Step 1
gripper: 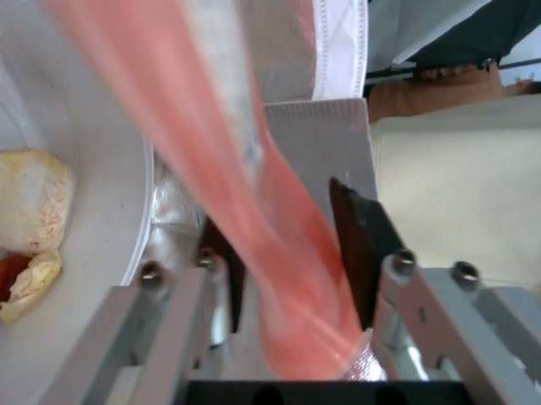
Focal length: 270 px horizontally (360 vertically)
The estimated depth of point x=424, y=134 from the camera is 64.0 centimeters.
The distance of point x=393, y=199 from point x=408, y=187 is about 3.8 centimeters.
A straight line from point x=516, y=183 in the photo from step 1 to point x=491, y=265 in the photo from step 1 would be 13.0 centimeters long.
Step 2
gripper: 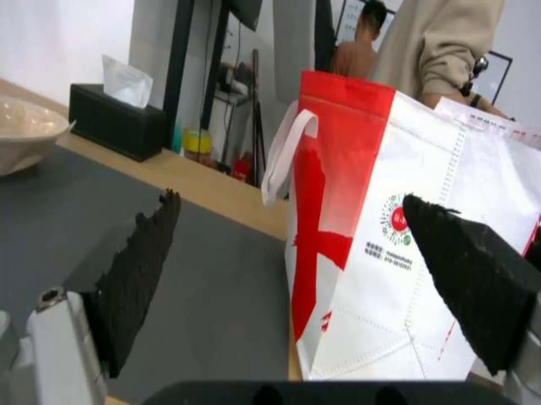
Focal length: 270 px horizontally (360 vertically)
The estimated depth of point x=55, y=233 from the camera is 43.1 centimeters.
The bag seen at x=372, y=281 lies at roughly 31.9 centimeters from the camera.
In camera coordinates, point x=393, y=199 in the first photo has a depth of 62.9 centimeters.
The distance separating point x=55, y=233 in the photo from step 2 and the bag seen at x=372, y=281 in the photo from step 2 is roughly 47.0 centimeters.
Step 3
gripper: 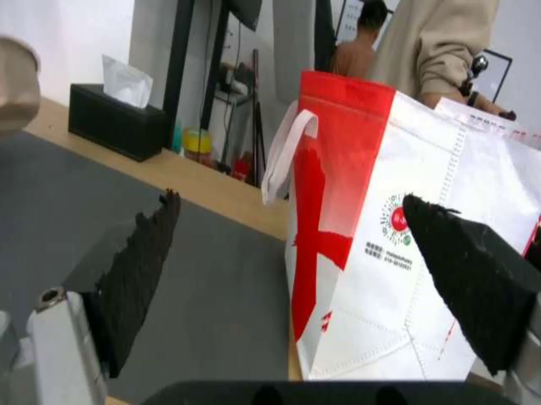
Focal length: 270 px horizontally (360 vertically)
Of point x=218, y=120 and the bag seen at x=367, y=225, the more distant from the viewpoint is point x=218, y=120.
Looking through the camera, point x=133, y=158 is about 72.3 centimeters away.
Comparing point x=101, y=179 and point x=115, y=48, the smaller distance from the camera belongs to point x=101, y=179.
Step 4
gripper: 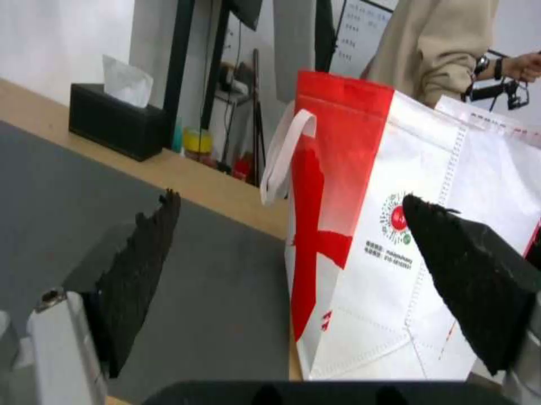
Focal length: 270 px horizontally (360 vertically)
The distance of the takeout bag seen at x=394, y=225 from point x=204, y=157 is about 100.6 centimeters.
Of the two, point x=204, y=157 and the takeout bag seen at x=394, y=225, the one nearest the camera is the takeout bag seen at x=394, y=225.
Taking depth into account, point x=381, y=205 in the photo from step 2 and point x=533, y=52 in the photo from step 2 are 335.8 centimeters apart.
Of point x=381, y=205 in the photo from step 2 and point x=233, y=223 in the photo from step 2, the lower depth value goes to point x=381, y=205 in the photo from step 2.
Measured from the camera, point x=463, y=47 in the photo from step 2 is 84.8 centimeters away.
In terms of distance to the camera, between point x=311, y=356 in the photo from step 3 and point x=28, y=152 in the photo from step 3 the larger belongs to point x=28, y=152 in the photo from step 3.
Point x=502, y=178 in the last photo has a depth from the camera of 29.0 centimeters.
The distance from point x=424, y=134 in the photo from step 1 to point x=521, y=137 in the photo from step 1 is 17.3 centimeters.
